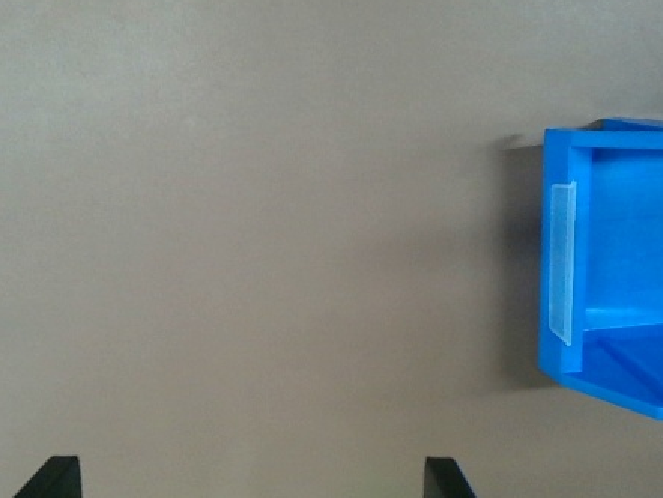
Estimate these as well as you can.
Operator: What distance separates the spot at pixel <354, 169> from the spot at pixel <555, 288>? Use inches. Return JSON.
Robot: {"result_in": 8.8}
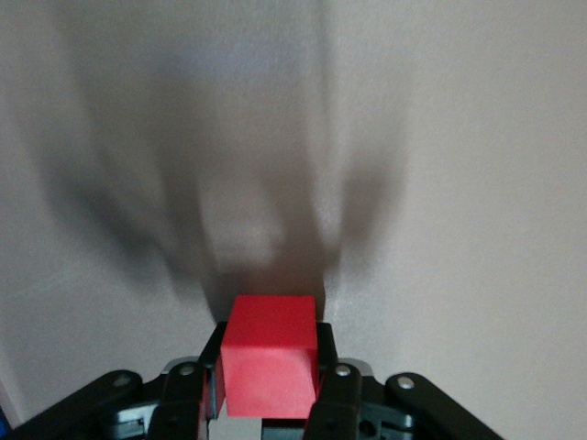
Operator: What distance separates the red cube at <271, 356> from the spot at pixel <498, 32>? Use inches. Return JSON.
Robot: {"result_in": 5.5}
